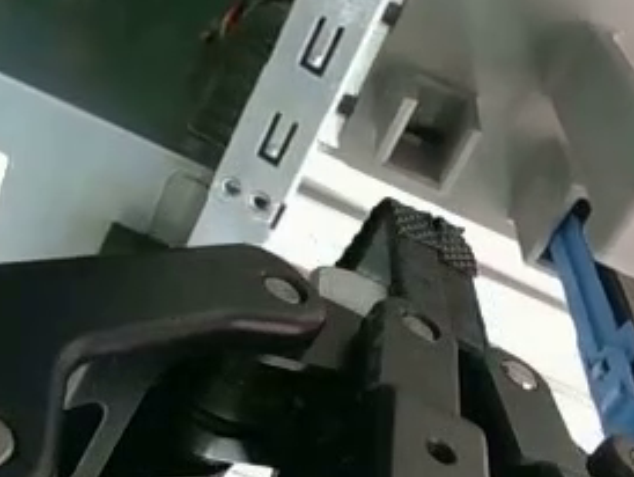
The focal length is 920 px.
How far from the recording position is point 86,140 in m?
0.213

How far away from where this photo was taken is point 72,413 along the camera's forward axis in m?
0.094

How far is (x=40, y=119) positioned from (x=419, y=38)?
17.9cm

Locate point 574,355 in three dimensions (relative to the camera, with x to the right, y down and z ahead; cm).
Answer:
(12.0, 5.4, 42.0)

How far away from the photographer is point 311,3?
0.593ft

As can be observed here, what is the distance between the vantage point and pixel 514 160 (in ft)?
1.219

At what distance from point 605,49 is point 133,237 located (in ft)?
0.616

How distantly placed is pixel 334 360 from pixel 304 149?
8.7 cm

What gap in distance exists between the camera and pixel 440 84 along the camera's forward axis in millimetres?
351

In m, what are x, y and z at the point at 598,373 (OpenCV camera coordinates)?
(0.083, 0.040, 0.265)

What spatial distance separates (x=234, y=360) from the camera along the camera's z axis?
0.106 m

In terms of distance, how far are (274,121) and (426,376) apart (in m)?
0.096

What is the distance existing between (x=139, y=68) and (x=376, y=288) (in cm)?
12.5

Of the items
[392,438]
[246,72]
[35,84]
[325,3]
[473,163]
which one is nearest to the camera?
[392,438]

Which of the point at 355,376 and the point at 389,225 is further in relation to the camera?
the point at 389,225

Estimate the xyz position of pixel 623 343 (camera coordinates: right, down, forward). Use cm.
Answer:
(9.0, 3.1, 26.4)

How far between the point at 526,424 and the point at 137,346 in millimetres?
50

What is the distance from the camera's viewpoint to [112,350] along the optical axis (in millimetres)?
90

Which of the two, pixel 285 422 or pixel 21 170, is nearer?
pixel 285 422

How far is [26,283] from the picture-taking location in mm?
92

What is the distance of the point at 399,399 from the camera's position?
0.098 metres

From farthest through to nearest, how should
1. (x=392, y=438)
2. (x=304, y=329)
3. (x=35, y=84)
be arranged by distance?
(x=35, y=84)
(x=304, y=329)
(x=392, y=438)

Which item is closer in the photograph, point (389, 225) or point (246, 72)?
point (389, 225)
